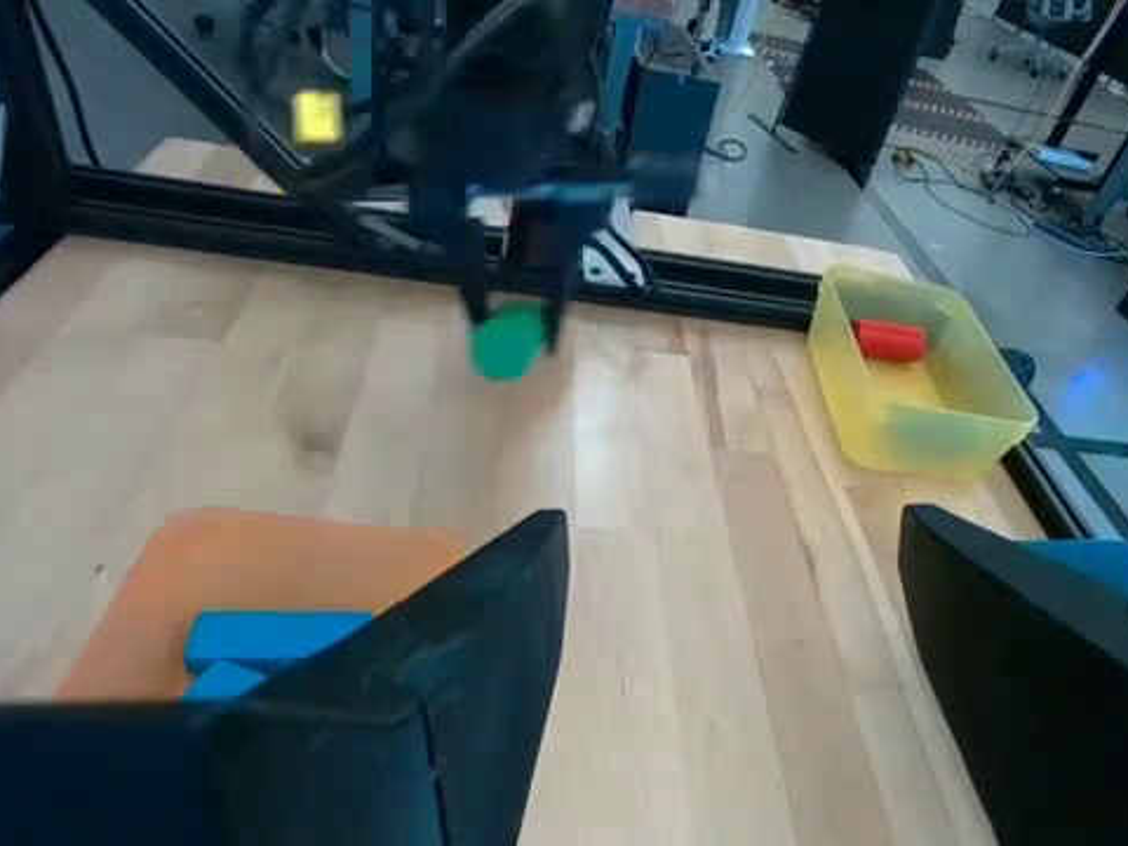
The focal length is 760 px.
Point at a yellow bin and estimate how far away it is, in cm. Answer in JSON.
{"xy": [931, 414], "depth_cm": 51.1}
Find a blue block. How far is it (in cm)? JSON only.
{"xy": [254, 638], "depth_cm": 33.2}
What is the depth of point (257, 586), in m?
0.346
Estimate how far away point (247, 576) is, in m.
0.343
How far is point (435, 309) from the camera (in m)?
0.586
